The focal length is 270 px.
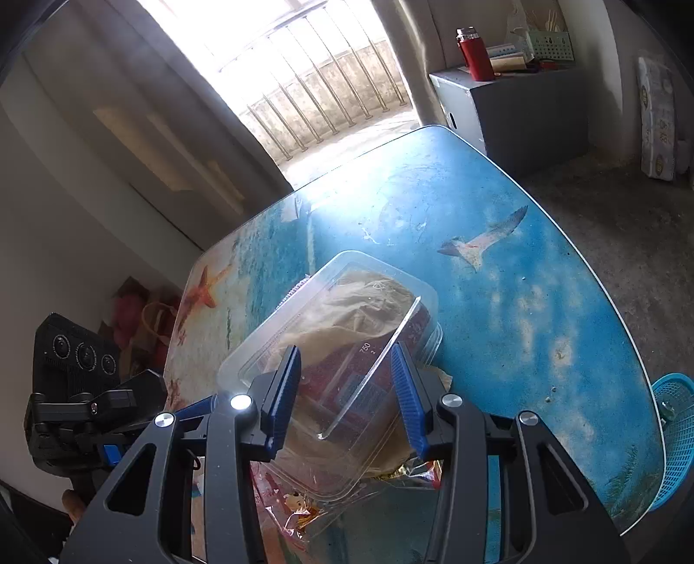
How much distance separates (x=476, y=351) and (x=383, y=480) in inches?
4.53

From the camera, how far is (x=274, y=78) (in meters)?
1.50

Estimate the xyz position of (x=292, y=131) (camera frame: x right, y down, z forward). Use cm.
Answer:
(-42.3, -127.9, 189.9)

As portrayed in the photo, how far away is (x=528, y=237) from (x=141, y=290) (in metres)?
1.42

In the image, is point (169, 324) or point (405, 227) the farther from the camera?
point (169, 324)

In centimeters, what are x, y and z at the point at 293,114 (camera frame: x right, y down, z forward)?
(-40.6, -137.1, 178.1)

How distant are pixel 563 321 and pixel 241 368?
230 millimetres

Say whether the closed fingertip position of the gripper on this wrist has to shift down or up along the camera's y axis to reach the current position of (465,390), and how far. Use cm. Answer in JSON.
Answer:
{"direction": "down", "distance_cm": 3.9}

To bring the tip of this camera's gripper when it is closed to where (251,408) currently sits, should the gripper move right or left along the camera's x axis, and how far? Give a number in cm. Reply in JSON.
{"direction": "left", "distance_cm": 2.8}

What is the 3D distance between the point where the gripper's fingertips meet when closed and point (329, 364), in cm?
1.2

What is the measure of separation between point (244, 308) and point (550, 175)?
1106 millimetres

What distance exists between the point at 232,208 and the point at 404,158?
3.097ft

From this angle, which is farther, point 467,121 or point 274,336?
point 467,121

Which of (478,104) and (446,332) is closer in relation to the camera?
(446,332)

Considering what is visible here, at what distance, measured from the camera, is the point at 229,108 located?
0.69 m

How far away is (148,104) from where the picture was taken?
640 mm

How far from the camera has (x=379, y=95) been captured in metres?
1.68

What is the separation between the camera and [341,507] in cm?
12.8

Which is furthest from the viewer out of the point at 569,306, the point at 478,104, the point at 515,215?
the point at 478,104

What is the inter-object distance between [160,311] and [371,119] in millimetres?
1893

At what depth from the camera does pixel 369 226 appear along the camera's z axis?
12.41 inches

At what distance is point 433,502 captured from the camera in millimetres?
132

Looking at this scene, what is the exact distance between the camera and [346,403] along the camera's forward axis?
12.7 cm

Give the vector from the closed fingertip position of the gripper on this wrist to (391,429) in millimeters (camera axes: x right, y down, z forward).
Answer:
(26, 45, 7)

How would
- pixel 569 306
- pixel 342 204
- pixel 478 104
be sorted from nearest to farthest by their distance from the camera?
pixel 569 306
pixel 342 204
pixel 478 104

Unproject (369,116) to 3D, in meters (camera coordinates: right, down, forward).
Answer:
(0.201, -1.361, 1.816)

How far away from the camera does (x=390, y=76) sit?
154.0 centimetres
